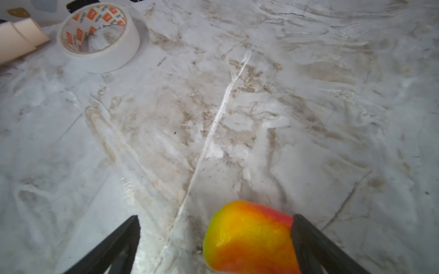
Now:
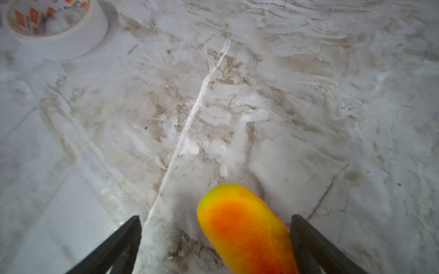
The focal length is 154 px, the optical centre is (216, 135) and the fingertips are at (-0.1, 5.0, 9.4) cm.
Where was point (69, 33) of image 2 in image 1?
[110, 49]
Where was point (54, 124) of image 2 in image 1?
[97, 129]
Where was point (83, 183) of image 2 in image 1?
[122, 181]
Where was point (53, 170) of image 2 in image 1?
[97, 169]
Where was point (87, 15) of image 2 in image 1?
[125, 33]
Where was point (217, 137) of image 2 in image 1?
[240, 142]
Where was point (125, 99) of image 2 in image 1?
[156, 107]
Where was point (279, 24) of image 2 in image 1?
[299, 33]
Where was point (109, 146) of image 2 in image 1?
[144, 149]
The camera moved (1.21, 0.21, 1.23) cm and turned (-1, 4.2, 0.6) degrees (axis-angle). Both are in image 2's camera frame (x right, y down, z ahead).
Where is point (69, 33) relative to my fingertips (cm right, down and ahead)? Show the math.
In image 1: (110, 49)
Lens distortion: small
With the camera's turn undone = (110, 49) rotated by (1, -4.2, -0.6) degrees = (90, 42)
Parallax in x = 90 - 69 = 21 px
Pixels from centre = 90 - 216 = -126 px
Depth = (focal length · move right - pixels from centre · move ahead) / parallax = (154 · 1.21 - (-126) · 1.23) / 21 = (186.34 - (-154.98)) / 21 = 341.32 / 21 = 16.3 cm
Right of the camera ≈ -15.6 cm
Down from the camera ≈ -10.2 cm
From the fingertips = (right, down, depth) - fingertips = (-15.6, -10.2, 16.3) - (-0.1, 5.0, 9.4) = (-15.5, -15.2, 6.9) cm
Would the fingertips close on that exact spot? no
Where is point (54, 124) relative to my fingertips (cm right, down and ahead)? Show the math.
In image 1: (97, 129)
Lens distortion: small
With the camera's turn undone = (97, 129) rotated by (1, -4.2, -0.6) degrees = (78, 127)
Parallax in x = 78 - 54 = 24 px
Pixels from centre = 78 - 216 = -138 px
Depth = (focal length · move right - pixels from centre · move ahead) / parallax = (154 · 1.21 - (-138) · 1.23) / 24 = (186.34 - (-169.74)) / 24 = 356.08 / 24 = 14.8 cm
Right of the camera ≈ -15.5 cm
Down from the camera ≈ -0.9 cm
From the fingertips = (right, down, depth) - fingertips = (-15.5, -0.9, 14.8) - (-0.1, 5.0, 9.4) = (-15.4, -5.9, 5.4) cm
Would the fingertips close on that exact spot? no
